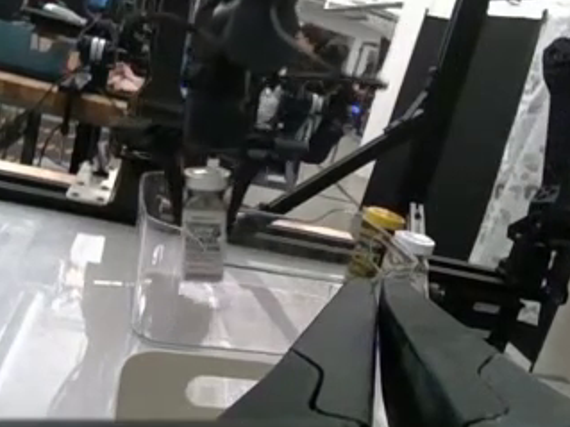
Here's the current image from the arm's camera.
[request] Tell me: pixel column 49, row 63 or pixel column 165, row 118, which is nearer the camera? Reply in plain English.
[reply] Of pixel column 49, row 63 and pixel column 165, row 118, the shallower in depth is pixel column 165, row 118.
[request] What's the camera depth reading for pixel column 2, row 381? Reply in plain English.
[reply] Pixel column 2, row 381 has a depth from the camera of 0.39 metres.
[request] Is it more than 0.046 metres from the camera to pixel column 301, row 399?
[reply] yes
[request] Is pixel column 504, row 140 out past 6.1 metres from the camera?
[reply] no
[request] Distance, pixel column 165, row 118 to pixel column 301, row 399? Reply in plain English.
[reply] The direct distance between pixel column 165, row 118 and pixel column 301, row 399 works out to 0.65 metres.
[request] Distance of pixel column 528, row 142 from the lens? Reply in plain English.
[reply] Pixel column 528, row 142 sits 2.77 metres from the camera.
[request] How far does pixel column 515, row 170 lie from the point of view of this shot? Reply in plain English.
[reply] From where the picture was taken, pixel column 515, row 170 is about 2.82 metres away.
